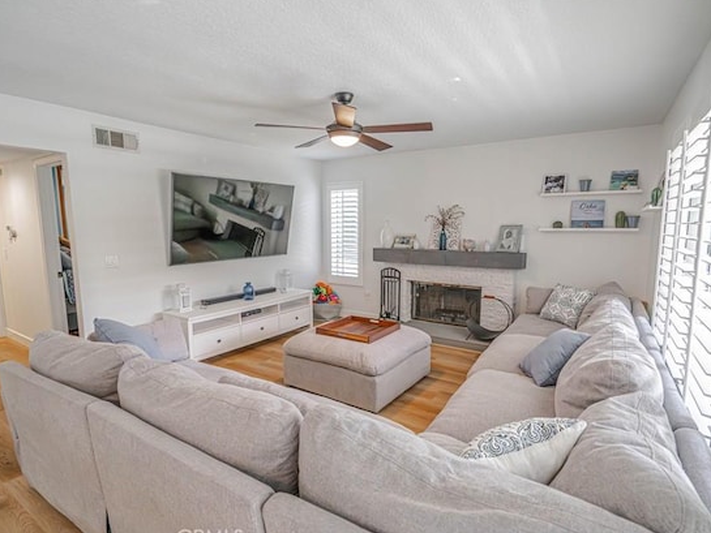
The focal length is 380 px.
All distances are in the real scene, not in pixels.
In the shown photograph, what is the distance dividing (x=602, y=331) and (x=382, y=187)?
3.89 metres

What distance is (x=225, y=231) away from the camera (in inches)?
177

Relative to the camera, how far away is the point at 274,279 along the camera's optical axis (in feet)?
18.1

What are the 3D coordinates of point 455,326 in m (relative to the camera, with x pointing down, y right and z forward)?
(0.82, 1.37, 5.18)

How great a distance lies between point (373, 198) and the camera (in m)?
5.66

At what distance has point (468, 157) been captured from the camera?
4.85 m

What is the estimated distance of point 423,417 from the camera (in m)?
2.88

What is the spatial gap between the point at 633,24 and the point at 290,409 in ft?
7.93

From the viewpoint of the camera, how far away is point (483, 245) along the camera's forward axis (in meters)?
4.83

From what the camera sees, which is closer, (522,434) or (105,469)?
(522,434)

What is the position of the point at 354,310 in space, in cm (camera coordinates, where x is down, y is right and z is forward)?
(70, -2, 602)

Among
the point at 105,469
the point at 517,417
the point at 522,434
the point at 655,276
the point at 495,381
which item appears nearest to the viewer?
the point at 522,434

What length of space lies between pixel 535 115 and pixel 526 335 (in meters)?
2.01

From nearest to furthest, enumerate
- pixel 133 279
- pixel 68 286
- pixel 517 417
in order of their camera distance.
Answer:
pixel 517 417
pixel 133 279
pixel 68 286

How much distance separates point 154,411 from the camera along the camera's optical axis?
142 centimetres

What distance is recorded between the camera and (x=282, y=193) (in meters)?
5.05

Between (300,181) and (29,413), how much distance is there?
14.4ft

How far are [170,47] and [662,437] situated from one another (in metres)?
2.83

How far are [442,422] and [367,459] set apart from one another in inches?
42.0

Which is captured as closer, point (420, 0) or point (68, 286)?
point (420, 0)

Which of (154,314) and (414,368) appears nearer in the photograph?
(414,368)

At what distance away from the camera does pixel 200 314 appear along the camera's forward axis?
13.0 ft

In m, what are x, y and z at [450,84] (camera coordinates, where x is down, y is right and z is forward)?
(-1.29, 0.68, 2.72)
